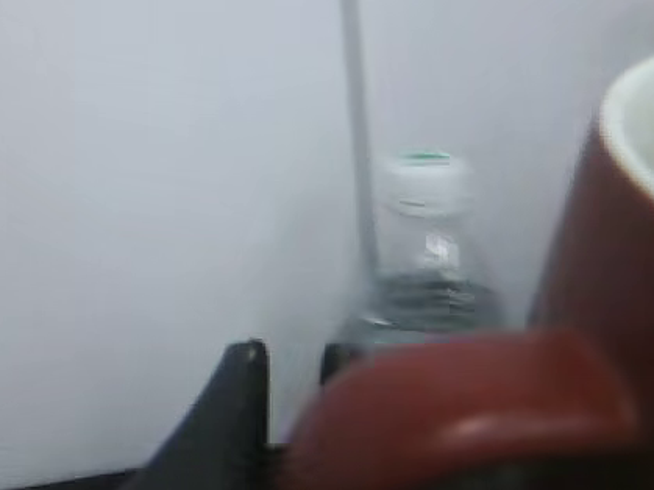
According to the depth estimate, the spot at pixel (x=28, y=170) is 35 centimeters from the camera.
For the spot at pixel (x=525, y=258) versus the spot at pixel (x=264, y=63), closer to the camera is the spot at pixel (x=264, y=63).
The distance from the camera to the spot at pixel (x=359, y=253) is 39 centimeters.
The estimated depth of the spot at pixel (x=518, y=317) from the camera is 42 centimeters.
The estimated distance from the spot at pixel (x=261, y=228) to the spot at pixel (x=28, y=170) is 11 centimeters.
